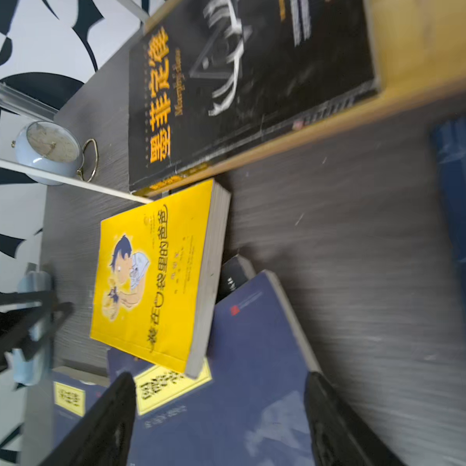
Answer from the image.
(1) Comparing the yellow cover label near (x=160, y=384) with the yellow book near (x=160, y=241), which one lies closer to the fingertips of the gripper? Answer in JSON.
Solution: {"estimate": "yellow cover label"}
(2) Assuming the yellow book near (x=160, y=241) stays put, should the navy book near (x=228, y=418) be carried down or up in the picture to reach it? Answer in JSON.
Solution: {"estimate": "up"}
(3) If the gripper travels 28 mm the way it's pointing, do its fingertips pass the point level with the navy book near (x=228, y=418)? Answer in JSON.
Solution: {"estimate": false}
